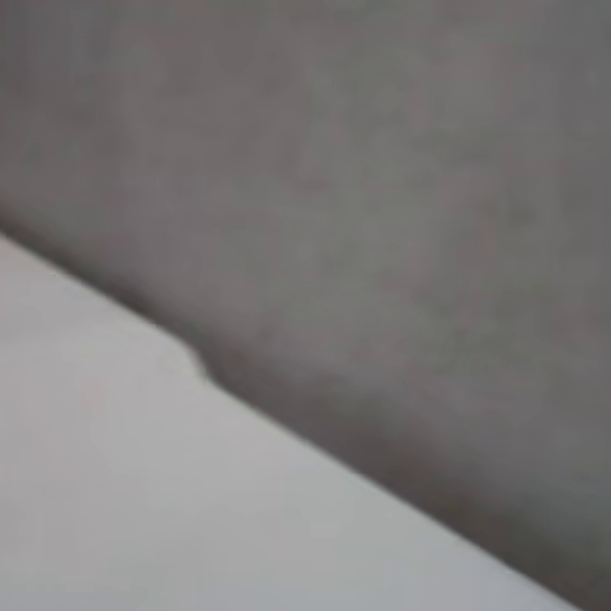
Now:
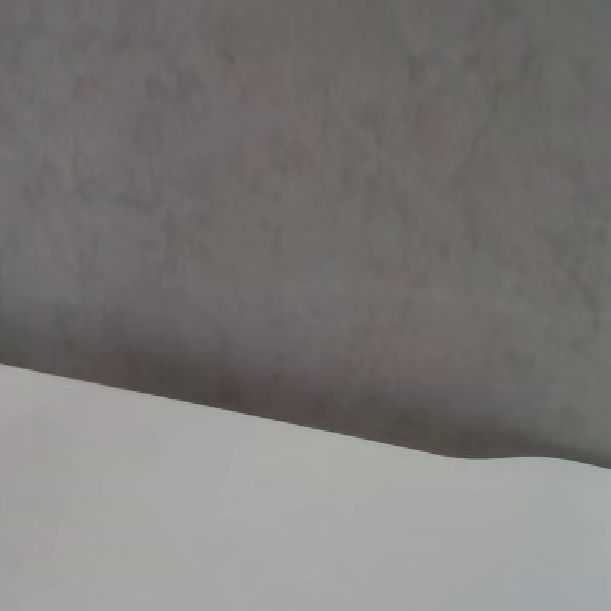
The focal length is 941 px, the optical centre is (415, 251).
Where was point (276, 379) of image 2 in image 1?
[520, 517]
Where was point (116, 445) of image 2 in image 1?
[369, 553]
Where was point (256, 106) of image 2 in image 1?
[588, 257]
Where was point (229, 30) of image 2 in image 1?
[585, 177]
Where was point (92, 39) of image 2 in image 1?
[442, 143]
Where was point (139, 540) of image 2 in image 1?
out of view
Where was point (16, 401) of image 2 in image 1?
[278, 467]
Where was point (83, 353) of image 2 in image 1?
[335, 421]
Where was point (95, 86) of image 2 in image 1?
[430, 187]
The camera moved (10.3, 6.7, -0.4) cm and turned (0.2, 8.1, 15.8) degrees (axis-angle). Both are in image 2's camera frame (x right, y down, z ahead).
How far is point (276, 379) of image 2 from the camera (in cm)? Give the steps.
In image 1: (520, 517)
Lens distortion: small
With the camera's turn undone = (520, 517) rotated by (-0.2, -8.1, -15.8) degrees = (456, 497)
Disparity in x = 456 - 276 = 180 px
Pixels from centre = 456 - 415 = 41 px
Depth = (focal length × move right - pixels from centre × move ahead) / disparity = (941 × 10.3 - 41 × (-0.4)) / 180 = (9692.3 - (-16.4)) / 180 = 9708.7 / 180 = 53.9 cm
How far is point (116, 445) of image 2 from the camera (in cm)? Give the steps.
In image 1: (369, 553)
Lens distortion: small
With the camera's turn undone = (369, 553) rotated by (-0.2, -8.1, -15.8) degrees = (322, 579)
Disparity in x = 322 - 116 = 206 px
Pixels from centre = 322 - 415 = -93 px
Depth = (focal length × move right - pixels from centre × move ahead) / disparity = (941 × 10.3 - (-93) × (-0.4)) / 206 = (9692.3 - 37.2) / 206 = 9655.1 / 206 = 46.9 cm
